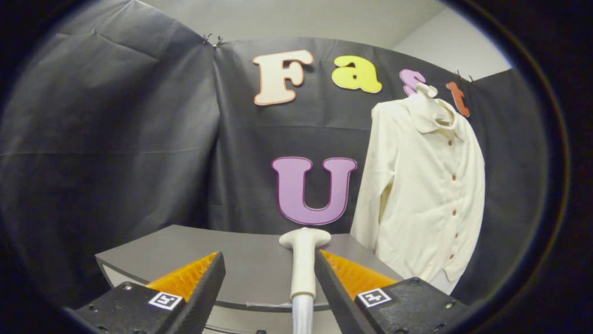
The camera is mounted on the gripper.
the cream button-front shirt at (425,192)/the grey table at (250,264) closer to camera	The grey table.
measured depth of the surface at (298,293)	16.5 centimeters.
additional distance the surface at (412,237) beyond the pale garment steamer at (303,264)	8.5 centimeters.
